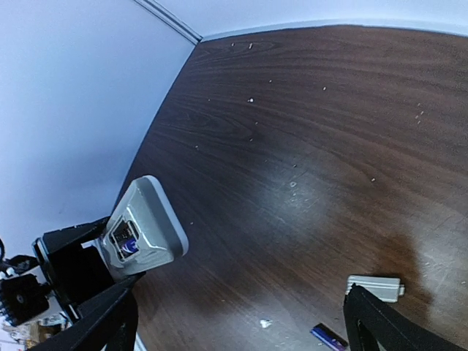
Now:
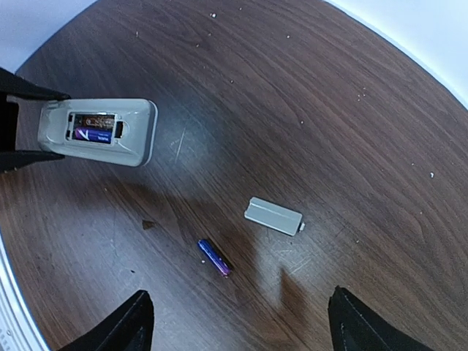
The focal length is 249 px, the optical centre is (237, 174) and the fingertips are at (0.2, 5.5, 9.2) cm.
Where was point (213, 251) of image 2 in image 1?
[327, 335]
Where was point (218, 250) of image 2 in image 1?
[331, 332]
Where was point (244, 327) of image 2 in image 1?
out of view
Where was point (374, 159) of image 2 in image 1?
[458, 183]
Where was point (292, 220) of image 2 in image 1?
[392, 287]
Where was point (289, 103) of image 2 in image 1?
[355, 164]
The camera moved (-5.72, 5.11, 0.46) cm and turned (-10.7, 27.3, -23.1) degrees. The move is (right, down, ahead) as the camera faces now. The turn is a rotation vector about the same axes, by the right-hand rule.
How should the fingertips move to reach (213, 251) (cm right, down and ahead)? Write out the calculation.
In image 1: (327, 335)
Lens distortion: too large to triangulate
Depth ≈ 23.9 cm
Right of the camera ≈ -2.4 cm
Down from the camera ≈ 7.8 cm
From the fingertips = (right, down, depth) - fingertips = (-2.4, 7.8, 23.9) - (0.2, 5.5, 9.2) = (-2.6, 2.3, 14.7) cm
Between the fingers? no
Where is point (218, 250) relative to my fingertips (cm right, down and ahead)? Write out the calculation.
In image 1: (331, 332)
Lens distortion: too large to triangulate
Depth ≈ 24.6 cm
Right of the camera ≈ -1.9 cm
Down from the camera ≈ 7.9 cm
From the fingertips = (right, down, depth) - fingertips = (-1.9, 7.9, 24.6) - (0.2, 5.5, 9.2) = (-2.1, 2.4, 15.4) cm
Between the fingers? no
